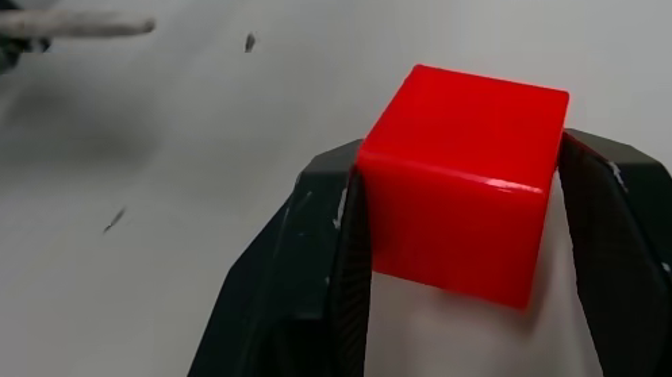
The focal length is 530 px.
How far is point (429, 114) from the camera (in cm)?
9.0
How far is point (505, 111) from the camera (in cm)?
9.0
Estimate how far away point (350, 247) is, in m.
0.069
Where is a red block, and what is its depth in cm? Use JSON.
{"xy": [463, 177], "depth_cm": 7.8}
